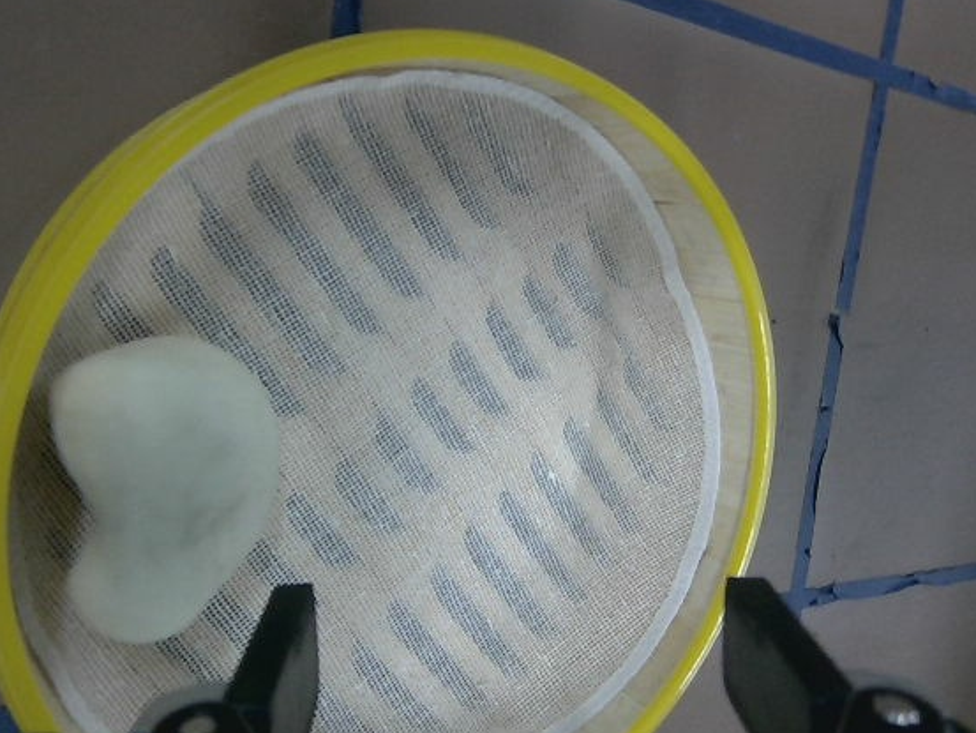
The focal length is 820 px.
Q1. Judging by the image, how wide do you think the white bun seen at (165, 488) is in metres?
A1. 0.047 m

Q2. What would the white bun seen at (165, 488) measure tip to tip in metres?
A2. 0.075 m

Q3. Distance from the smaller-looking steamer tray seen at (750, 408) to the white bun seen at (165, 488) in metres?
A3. 0.179 m

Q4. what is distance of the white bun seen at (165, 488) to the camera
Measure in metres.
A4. 0.194 m

